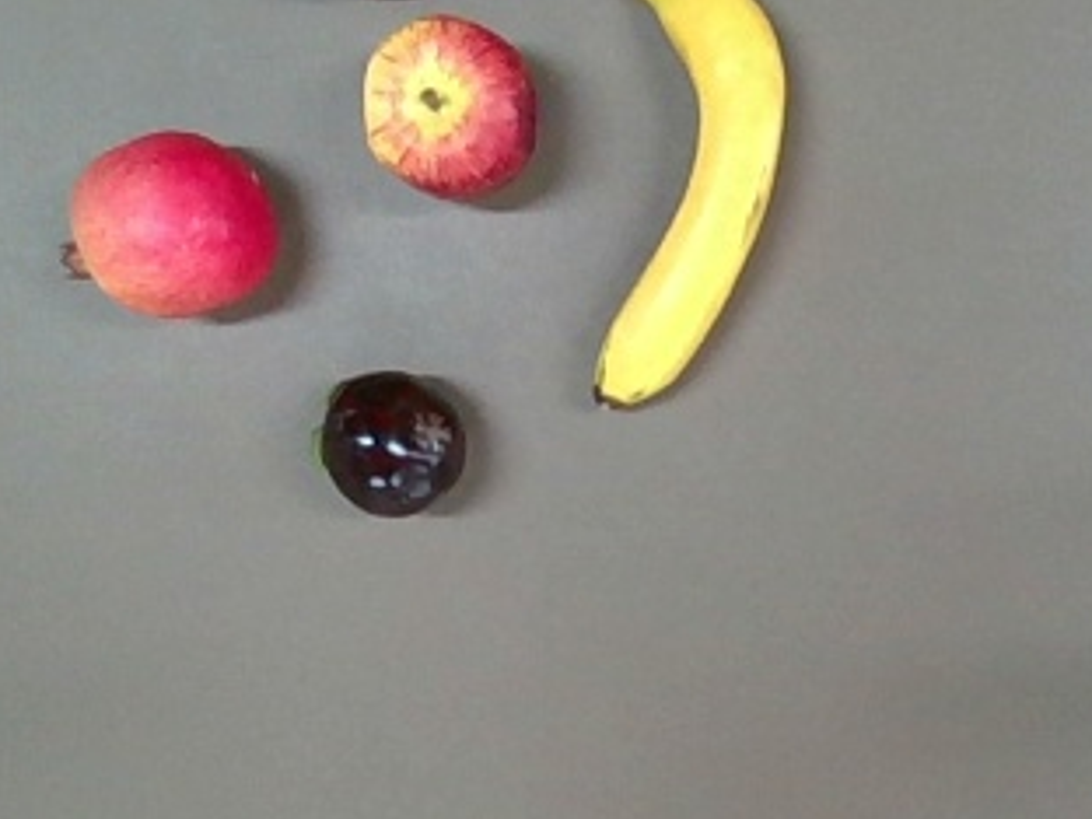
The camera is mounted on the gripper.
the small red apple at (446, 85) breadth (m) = 0.065
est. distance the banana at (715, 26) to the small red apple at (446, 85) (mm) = 111
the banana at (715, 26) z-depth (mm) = 544
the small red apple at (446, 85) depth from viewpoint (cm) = 52.2
